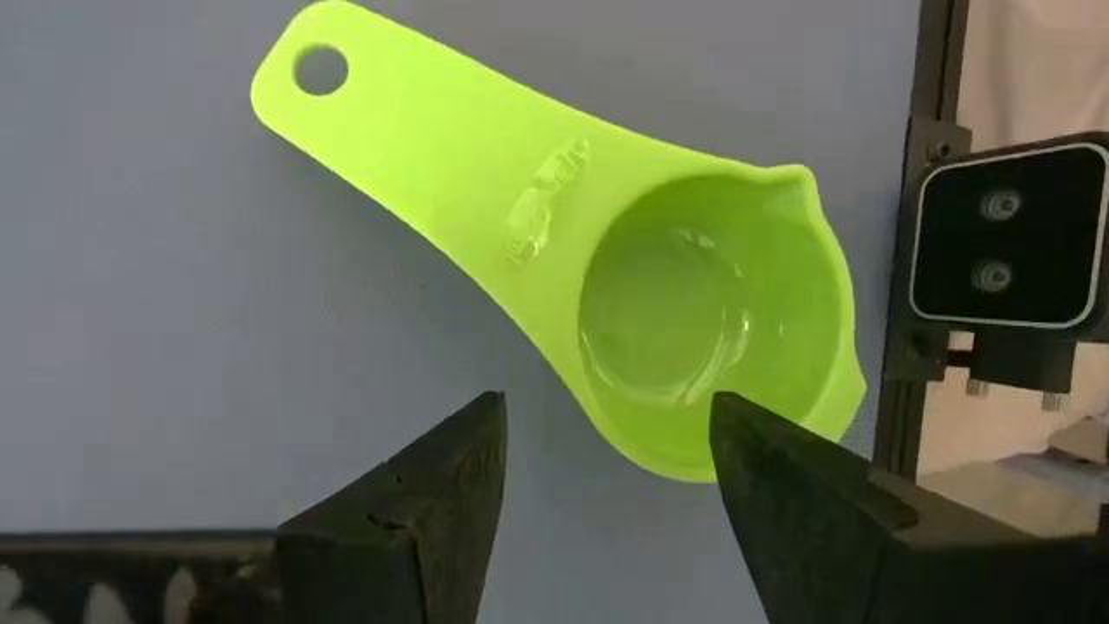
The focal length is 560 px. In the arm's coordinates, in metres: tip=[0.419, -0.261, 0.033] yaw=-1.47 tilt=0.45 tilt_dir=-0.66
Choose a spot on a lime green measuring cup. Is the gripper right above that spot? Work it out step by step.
Lime green measuring cup: at (648, 248)
Where the gripper would land: (611, 415)
Error right in the image ≈ 0.016 m
Error up in the image ≈ 0.035 m
Image right, in the arm's axes = (cos(yaw), sin(yaw)) = (cos(-1.47), sin(-1.47)) = (0.101, -0.995)
Image up, in the arm's axes = (-sin(yaw), cos(yaw)) = (0.995, 0.101)
Move = error right × image right + error up × image up = 0.016 × (0.101, -0.995) + 0.035 × (0.995, 0.101) = (0.036, -0.012) m
New position = tip + move = (0.419, -0.261) + (0.036, -0.012) = (0.455, -0.273) m
Distance to move = √(0.036² + (-0.012)²) = 0.038 m
Lined up (within 0.02 m)? 0.038 ≥ 0.02, so no
